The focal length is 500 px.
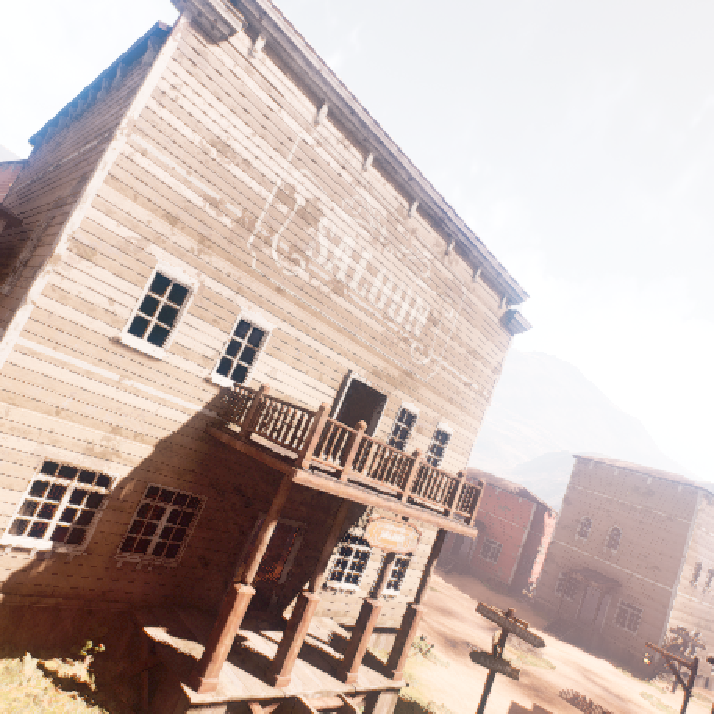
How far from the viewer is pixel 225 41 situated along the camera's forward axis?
31.6 feet

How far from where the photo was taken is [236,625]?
329 inches

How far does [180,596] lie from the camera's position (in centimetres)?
1067

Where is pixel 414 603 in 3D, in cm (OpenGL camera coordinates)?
(137, -589, -1203)

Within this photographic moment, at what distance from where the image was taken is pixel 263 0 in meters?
9.69

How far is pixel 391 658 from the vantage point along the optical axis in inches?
464

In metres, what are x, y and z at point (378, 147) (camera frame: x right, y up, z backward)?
(0.53, 5.23, -12.42)

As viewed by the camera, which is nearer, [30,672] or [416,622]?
[30,672]

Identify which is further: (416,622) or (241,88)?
(416,622)

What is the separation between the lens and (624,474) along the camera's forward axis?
33.7 meters

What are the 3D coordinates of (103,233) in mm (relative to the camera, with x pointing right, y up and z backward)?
(-4433, 2169, -8644)

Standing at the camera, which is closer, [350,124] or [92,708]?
[92,708]

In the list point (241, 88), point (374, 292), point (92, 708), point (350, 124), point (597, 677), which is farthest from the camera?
point (597, 677)

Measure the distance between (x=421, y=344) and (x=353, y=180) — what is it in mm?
5165

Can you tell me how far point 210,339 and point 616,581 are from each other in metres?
31.5

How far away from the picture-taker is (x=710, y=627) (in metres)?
32.0

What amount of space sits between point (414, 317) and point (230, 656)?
9.44 metres

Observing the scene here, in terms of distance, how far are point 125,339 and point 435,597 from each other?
75.8 feet

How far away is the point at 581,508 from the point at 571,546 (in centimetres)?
263

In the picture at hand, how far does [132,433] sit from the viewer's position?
948 centimetres

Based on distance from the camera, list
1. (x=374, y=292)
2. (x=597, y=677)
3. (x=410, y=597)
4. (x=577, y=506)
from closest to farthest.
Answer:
(x=374, y=292)
(x=410, y=597)
(x=597, y=677)
(x=577, y=506)

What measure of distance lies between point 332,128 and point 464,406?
974 centimetres

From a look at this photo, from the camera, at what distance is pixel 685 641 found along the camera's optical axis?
27752mm
